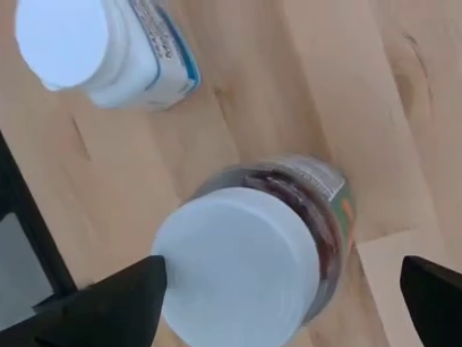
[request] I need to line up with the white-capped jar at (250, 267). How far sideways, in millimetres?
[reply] left: 11 mm
